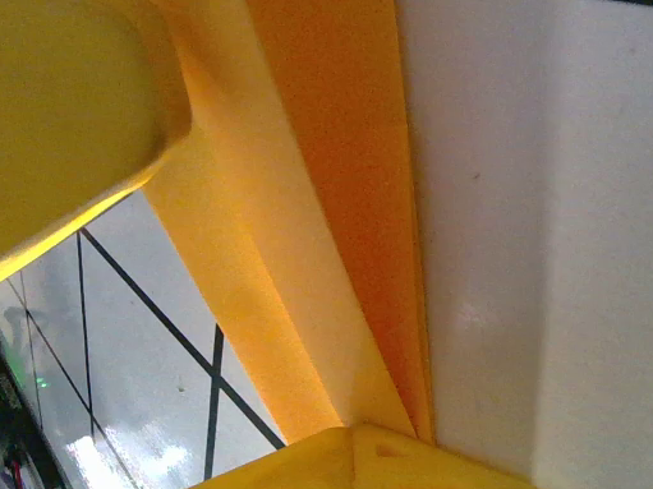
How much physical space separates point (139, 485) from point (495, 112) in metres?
0.209

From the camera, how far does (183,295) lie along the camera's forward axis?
13.9 cm

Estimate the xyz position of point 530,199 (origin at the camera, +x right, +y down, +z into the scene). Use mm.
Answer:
(25, -5, 61)

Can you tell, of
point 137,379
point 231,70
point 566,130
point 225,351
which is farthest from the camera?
point 137,379

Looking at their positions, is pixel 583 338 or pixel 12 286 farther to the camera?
pixel 12 286

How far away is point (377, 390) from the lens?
0.277ft

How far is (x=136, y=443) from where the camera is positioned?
7.77 inches

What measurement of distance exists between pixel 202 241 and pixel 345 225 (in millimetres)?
49

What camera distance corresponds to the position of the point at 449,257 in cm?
7.2

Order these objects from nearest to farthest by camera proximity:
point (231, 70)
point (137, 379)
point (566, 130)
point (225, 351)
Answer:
1. point (566, 130)
2. point (231, 70)
3. point (225, 351)
4. point (137, 379)

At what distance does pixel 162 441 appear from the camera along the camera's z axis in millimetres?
174

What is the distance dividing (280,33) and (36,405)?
1.197 ft

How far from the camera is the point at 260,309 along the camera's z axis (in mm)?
107

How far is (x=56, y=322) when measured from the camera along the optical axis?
0.252 metres

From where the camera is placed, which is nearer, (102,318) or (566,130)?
(566,130)

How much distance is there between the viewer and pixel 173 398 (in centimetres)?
15.9

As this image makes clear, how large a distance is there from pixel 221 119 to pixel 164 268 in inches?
2.78

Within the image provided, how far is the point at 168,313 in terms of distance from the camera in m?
0.149

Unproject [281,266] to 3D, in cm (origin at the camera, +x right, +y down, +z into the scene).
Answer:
(-0.8, 0.4, 9.3)

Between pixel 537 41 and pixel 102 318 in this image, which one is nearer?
pixel 537 41

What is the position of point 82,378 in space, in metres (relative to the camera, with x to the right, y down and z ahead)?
(-0.115, 0.064, 0.239)

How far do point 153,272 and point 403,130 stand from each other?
10.2cm
